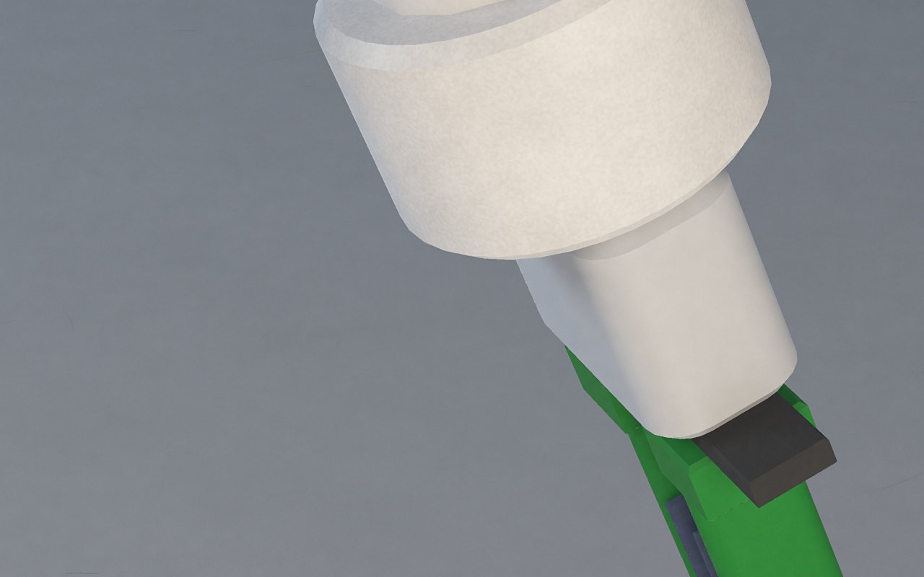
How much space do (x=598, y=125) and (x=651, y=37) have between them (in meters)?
0.017

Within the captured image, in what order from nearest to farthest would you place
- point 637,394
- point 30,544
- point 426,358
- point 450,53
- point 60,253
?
point 450,53
point 637,394
point 30,544
point 426,358
point 60,253

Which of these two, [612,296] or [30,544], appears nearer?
[612,296]

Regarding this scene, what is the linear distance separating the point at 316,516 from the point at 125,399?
15.3cm

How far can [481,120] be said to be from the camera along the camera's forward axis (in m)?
0.446

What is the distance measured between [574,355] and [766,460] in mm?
70

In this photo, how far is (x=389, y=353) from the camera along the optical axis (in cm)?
132.6

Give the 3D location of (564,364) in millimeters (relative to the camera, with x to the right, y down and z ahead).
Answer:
(50, 37, 1315)

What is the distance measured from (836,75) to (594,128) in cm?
132.5

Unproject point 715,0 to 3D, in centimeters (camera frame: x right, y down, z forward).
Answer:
(4.3, -4.9, 45.5)

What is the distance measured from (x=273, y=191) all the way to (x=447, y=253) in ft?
0.446

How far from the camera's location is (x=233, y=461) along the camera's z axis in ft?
3.977

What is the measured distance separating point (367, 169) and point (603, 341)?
3.588 ft

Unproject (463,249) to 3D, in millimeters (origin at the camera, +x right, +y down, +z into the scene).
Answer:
(0, -7, 468)

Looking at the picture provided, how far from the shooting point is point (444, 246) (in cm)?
47.1

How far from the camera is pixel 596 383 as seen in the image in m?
0.528

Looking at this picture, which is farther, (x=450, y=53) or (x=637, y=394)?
(x=637, y=394)

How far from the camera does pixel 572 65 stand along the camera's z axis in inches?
17.32

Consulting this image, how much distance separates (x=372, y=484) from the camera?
1192 millimetres

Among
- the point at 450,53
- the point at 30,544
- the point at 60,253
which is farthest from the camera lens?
the point at 60,253

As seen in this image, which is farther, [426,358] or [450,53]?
[426,358]

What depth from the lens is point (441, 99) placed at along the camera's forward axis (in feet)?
1.462

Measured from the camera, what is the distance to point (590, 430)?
124.7cm
